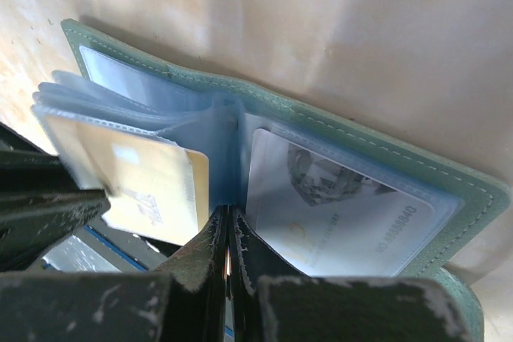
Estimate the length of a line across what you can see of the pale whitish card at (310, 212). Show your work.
Actual size ≈ 5.7 cm
Edge pixels: (249, 186), (410, 254)
Apparent size = √((410 − 249)² + (254 − 186)²) = 175 px
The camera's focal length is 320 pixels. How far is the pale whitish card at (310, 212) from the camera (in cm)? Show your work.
Distance = focal length × actual size / apparent size = 320 × 5.7 / 175 = 10.4 cm
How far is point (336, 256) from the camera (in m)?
0.11
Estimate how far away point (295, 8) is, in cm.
7.7
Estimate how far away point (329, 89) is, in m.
0.09
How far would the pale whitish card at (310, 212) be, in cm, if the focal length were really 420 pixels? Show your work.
Distance = focal length × actual size / apparent size = 420 × 5.7 / 175 = 13.7 cm
